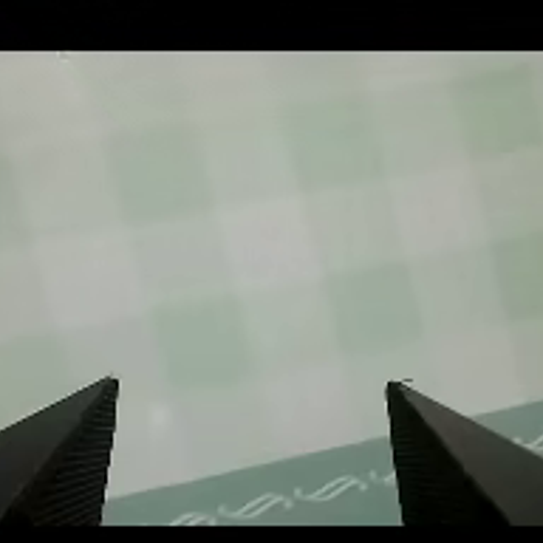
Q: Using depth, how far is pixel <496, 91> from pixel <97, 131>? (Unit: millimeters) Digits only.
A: 180
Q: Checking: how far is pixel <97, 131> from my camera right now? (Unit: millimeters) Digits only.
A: 290
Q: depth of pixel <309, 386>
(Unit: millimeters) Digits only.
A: 301
